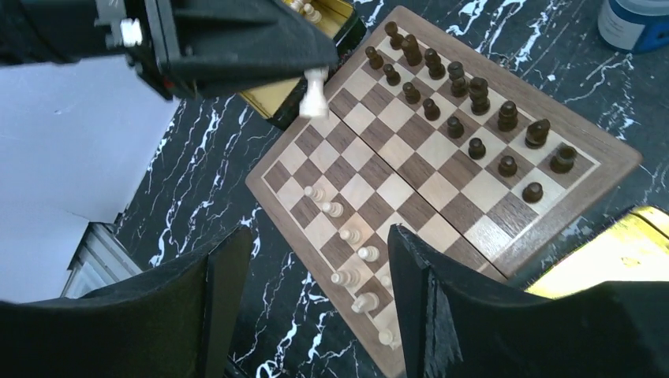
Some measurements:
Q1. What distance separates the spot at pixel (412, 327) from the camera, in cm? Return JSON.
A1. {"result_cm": 10.6}

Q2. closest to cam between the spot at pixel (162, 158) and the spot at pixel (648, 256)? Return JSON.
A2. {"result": "spot at pixel (648, 256)"}

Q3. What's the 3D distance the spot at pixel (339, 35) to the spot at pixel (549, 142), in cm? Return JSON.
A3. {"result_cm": 24.7}

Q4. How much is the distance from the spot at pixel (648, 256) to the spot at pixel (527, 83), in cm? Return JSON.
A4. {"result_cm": 17.4}

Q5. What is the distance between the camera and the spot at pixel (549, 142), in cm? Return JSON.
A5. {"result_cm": 29.8}

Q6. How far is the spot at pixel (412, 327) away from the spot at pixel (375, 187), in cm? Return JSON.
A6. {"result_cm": 25.9}

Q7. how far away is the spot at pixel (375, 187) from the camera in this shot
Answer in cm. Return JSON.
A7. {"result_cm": 36.1}

